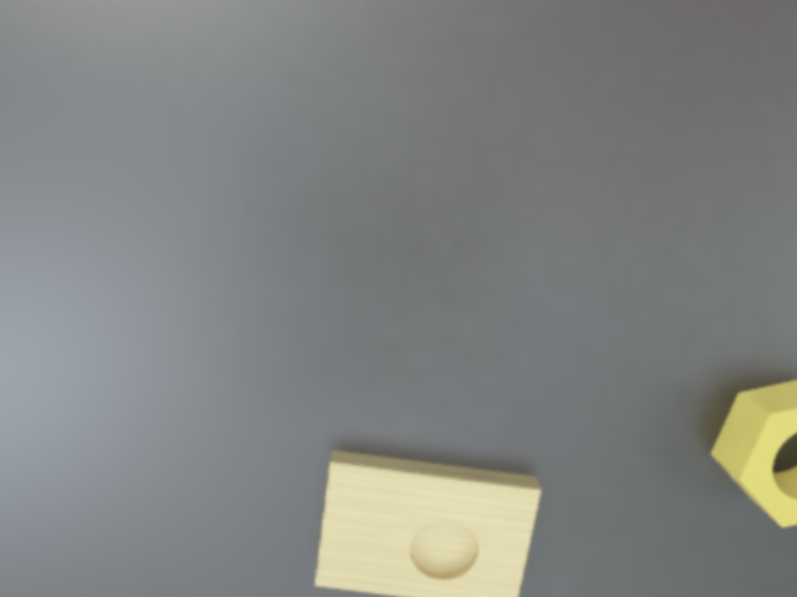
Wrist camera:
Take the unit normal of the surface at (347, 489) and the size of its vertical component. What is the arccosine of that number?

0 deg

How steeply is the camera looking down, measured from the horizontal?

79 deg

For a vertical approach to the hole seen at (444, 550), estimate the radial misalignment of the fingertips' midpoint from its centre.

6 cm

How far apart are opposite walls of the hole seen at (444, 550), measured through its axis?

2 cm

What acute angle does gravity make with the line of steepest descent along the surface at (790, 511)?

90 deg

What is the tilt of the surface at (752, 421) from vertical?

0 deg

